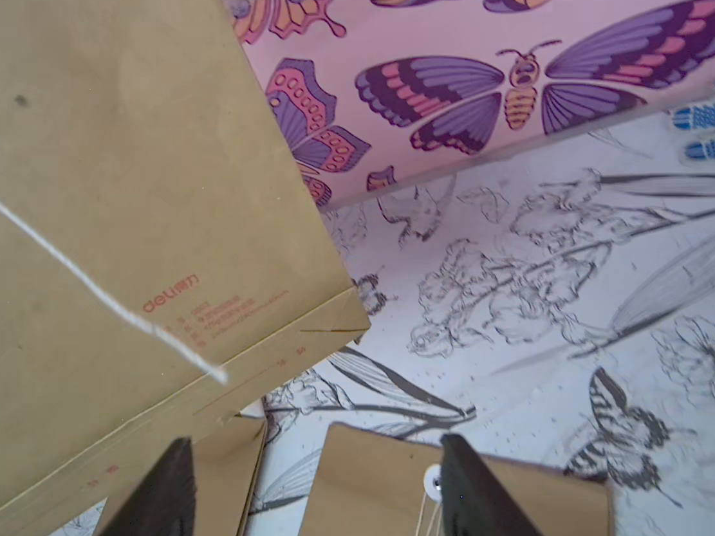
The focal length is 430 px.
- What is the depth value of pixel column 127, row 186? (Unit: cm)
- 13.8 cm.
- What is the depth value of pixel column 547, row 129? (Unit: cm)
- 53.4 cm.
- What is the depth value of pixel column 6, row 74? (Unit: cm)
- 10.9 cm.
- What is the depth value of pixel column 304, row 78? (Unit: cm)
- 51.6 cm.
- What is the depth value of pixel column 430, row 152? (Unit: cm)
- 58.1 cm.
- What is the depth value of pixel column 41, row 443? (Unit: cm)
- 18.3 cm.
